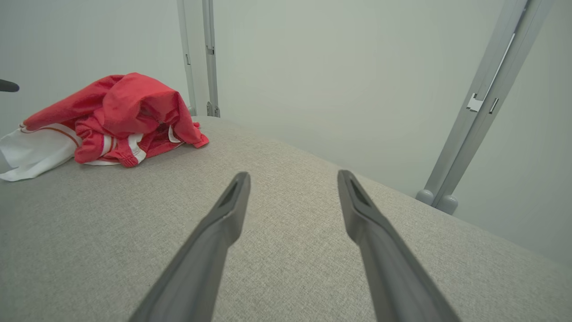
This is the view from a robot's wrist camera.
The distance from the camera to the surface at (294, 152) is 42cm.
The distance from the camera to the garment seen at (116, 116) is 29cm.
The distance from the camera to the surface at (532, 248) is 46cm.
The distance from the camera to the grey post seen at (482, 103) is 45cm.
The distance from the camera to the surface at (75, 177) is 30cm.
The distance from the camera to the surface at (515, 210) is 47cm.
